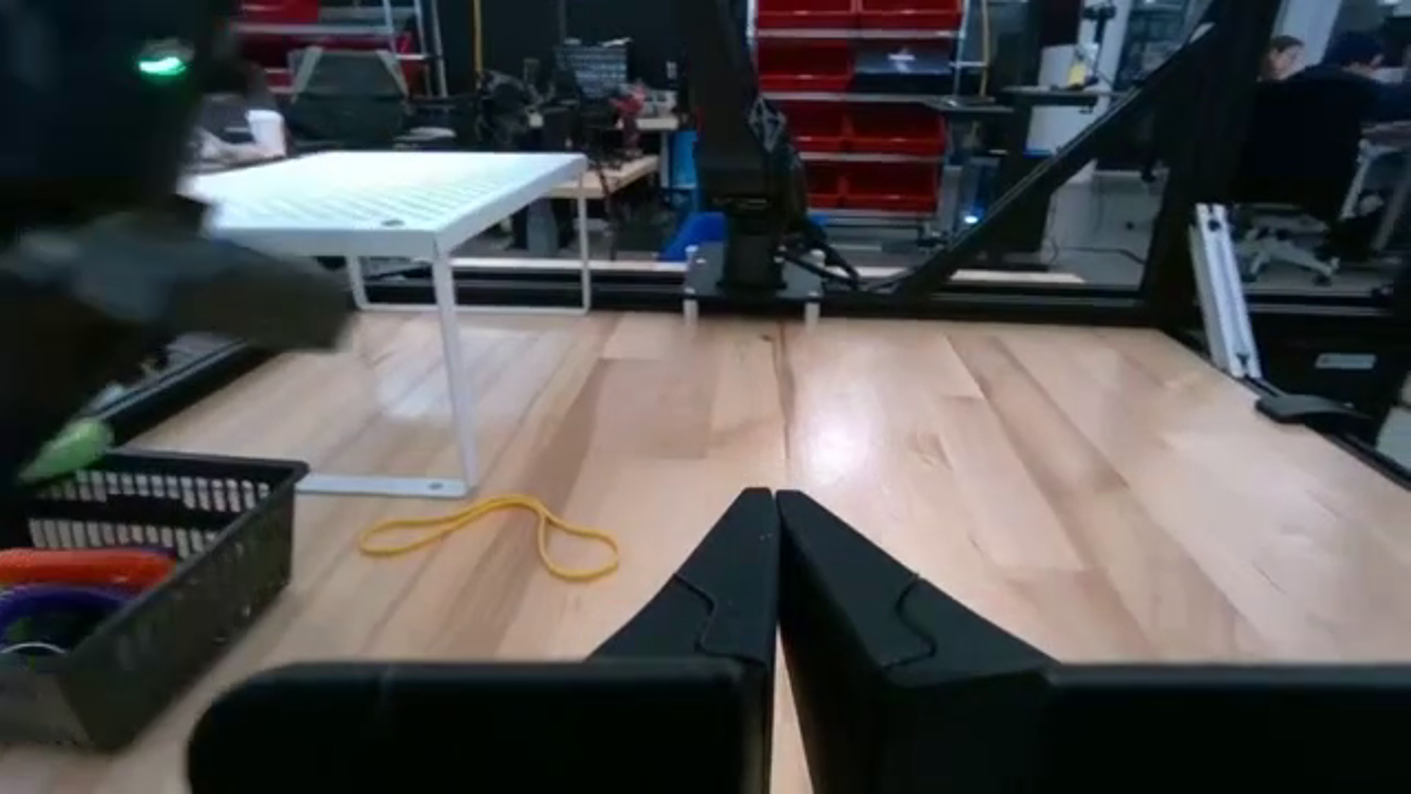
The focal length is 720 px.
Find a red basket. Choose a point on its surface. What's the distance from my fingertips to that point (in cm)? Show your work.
Where the fingertips would meet: pixel (777, 528), depth ≈ 11.0 cm
Red basket: pixel (894, 129), depth ≈ 345.3 cm
Forward = object depth - fingertip depth = 345.3 - 11.0 = 334.3 cm
Right of the fingertips ≈ 87.6 cm
Down from the fingertips ≈ -135.1 cm
Straight-line distance = sqrt(forward^2 + right^2 + down^2) = sqrt(334.3^2 + 87.6^2 + (-135.1)^2) = 371.1 cm
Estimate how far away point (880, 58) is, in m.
3.402
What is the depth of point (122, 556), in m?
0.265
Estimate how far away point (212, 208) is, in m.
0.230
